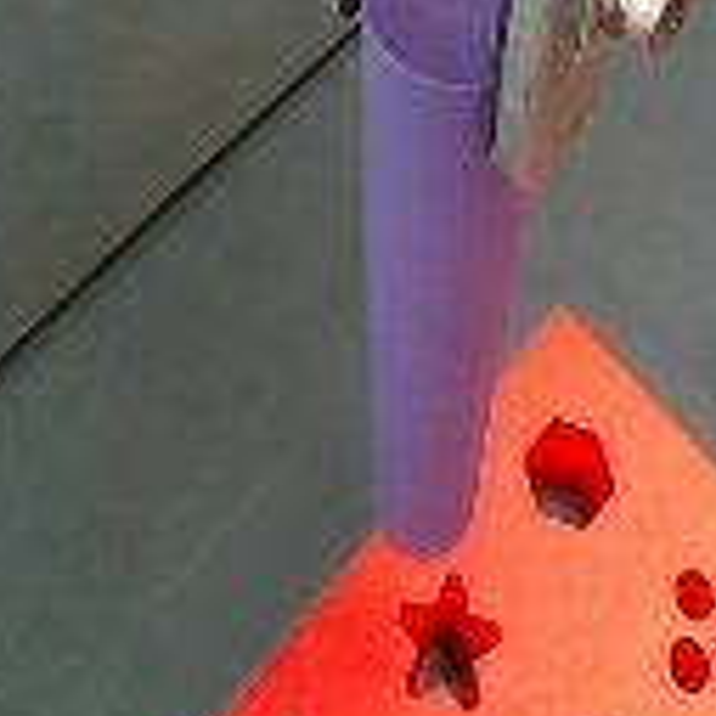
**Tell me the depth offset from point (656,414) to point (606,149).
Options: 10.9 centimeters | 6.7 centimeters | 4.2 centimeters | 17.5 centimeters**
10.9 centimeters

**how far is the star cutout at (442,645) from point (138,59) in real life
Options: 25.5 centimeters | 7.5 centimeters | 13.9 centimeters | 4.1 centimeters**
25.5 centimeters

**The star cutout at (442,645) and point (188,312): which of them is farther from the lens?
Options: point (188,312) | the star cutout at (442,645)**
point (188,312)

**how far is it point (188,312) to point (622,155)
Options: 16.2 centimeters | 23.6 centimeters**
23.6 centimeters

**Which of point (374,549) and point (93,245) is at the greater distance from the camera?
Options: point (374,549) | point (93,245)**
point (93,245)

**For this image, is point (138,59) less than 20 centimeters away from the camera?
Options: No | Yes**
No

**How far back from the lens is point (622,155)?
Options: 84.8 centimeters | 14.0 centimeters | 25.5 centimeters | 46.5 centimeters**
46.5 centimeters

